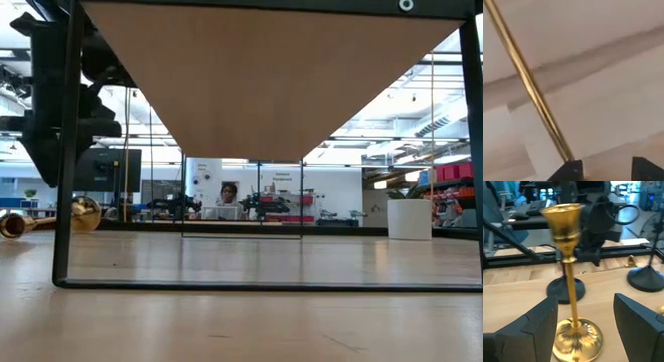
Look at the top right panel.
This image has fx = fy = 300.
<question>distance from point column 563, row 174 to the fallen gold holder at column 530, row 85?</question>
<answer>0.092 meters.</answer>
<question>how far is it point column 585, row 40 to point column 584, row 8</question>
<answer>0.017 meters.</answer>
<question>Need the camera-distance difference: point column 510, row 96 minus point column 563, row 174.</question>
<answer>0.089 meters.</answer>
